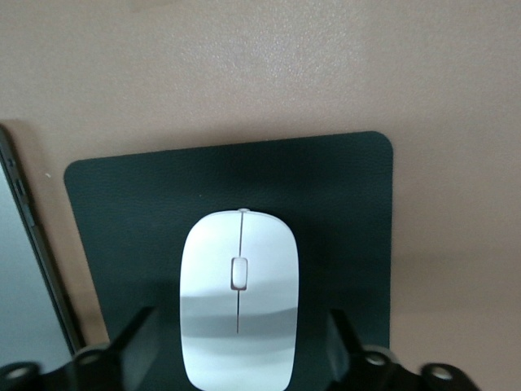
Query: In gripper terms, how much left/right and up/down until the tool tip points at the mouse at x=238, y=297?
Result: The move is 0.2cm to the left and 1.4cm up.
Query: Camera-to-mouse at x=238, y=297 range?
Result: Around 15.6cm.
